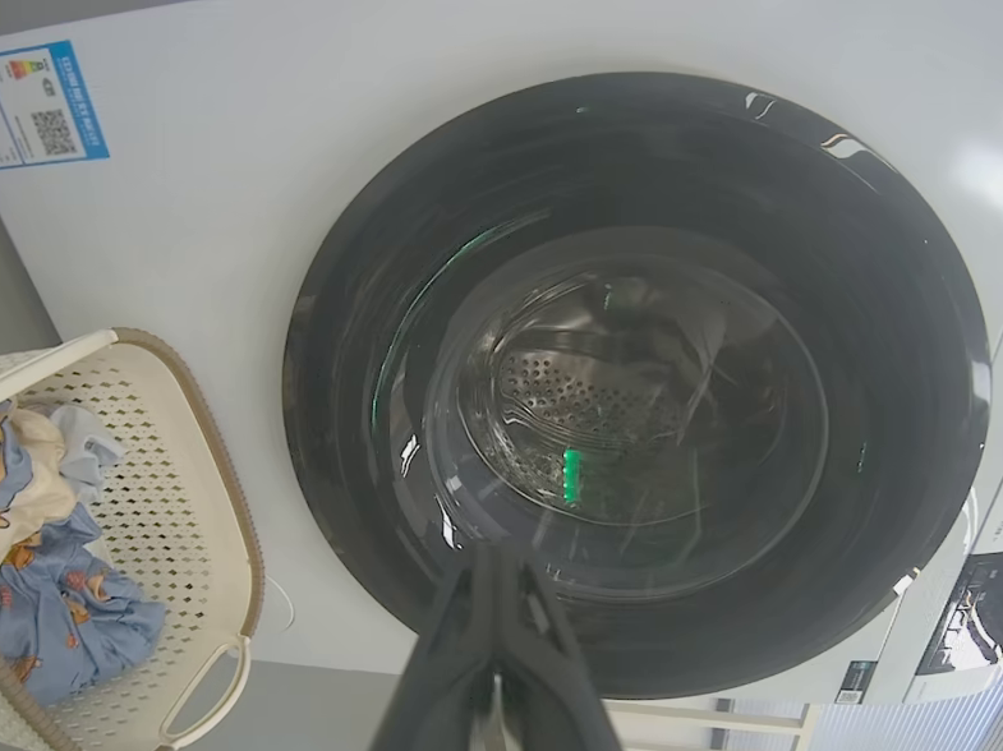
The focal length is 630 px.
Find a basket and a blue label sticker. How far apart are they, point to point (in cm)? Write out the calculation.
Basket: at (171, 512), depth ≈ 54.1 cm
Blue label sticker: at (18, 88), depth ≈ 38.0 cm
Gap across the image ≈ 28.3 cm
Depth gap = 54.1 − 38.0 = 16.1 cm
Straight-line distance = √(gap across the image² + depth gap²) = √(28.3² + 16.1²) = 32.6 cm
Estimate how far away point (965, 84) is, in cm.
31.5
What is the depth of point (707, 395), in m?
0.47
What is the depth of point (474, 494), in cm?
53.9
